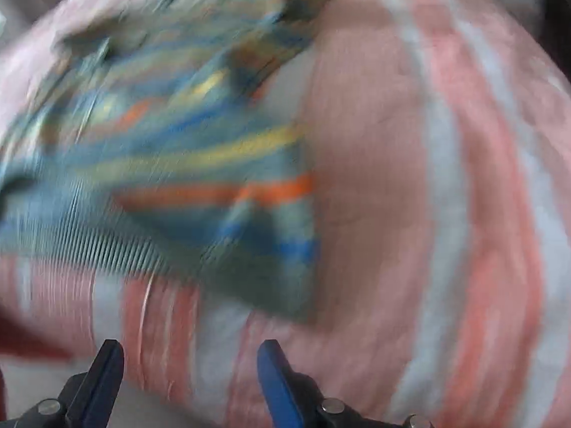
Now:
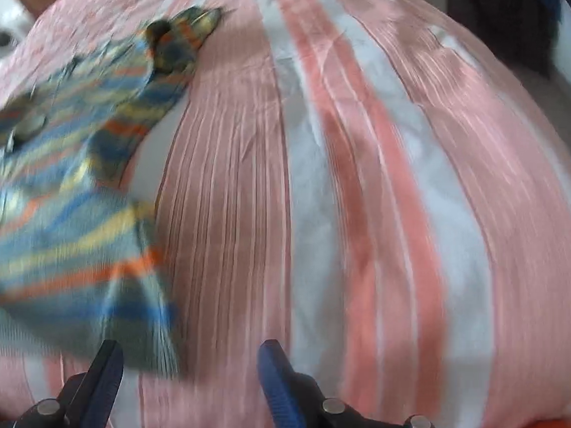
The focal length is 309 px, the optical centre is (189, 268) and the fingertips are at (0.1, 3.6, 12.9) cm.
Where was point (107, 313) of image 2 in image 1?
[227, 238]
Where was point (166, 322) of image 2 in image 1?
[304, 259]
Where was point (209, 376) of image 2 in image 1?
[333, 328]
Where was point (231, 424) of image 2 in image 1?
[345, 384]
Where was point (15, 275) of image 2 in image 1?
[103, 178]
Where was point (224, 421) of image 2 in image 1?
[338, 379]
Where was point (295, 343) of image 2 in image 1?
[424, 311]
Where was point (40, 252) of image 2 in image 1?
[141, 160]
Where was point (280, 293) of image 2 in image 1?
[418, 259]
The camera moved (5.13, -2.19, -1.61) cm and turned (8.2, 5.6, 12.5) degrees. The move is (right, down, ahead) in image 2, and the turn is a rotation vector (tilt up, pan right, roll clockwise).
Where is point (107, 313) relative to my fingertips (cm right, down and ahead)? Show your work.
In image 1: (227, 238)
Lens distortion: small
Without the rotation = (227, 238) rotated by (-8.2, -5.6, -12.5) degrees = (194, 278)
Disparity in x = 194 - 107 = 87 px
Pixels from centre = 194 - 189 = 5 px
Depth = (focal length × move right - pixels from centre × move ahead) / disparity = (309 × 5.13 - 5 × (-1.61)) / 87 = (1585.17 - (-8.05)) / 87 = 1593.22 / 87 = 18.3 cm
Right of the camera = (x - centre x) × depth / focal length = (107 - 189) × 18.3 / 309 = -4.9 cm
Down from the camera = (y - centre y) × depth / focal length = (313 - 268) × 18.3 / 309 = 2.7 cm
From the fingertips = (right, down, depth) - fingertips = (-4.9, 2.7, 18.3) - (0.1, 3.6, 12.9) = (-5.0, -0.9, 5.4) cm
Between the fingers? no
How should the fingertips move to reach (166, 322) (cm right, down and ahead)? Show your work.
In image 1: (304, 259)
Lens distortion: small
Without the rotation = (304, 259) rotated by (-8.2, -5.6, -12.5) degrees = (271, 282)
Disparity in x = 271 - 166 = 105 px
Pixels from centre = 271 - 189 = 82 px
Depth = (focal length × move right - pixels from centre × move ahead) / disparity = (309 × 5.13 - 82 × (-1.61)) / 105 = (1585.17 - (-132.02)) / 105 = 1717.19 / 105 = 16.4 cm
Right of the camera = (x - centre x) × depth / focal length = (166 - 189) × 16.4 / 309 = -1.2 cm
Down from the camera = (y - centre y) × depth / focal length = (322 - 268) × 16.4 / 309 = 2.9 cm
From the fingertips = (right, down, depth) - fingertips = (-1.2, 2.9, 16.4) - (0.1, 3.6, 12.9) = (-1.3, -0.7, 3.5) cm
Between the fingers? no
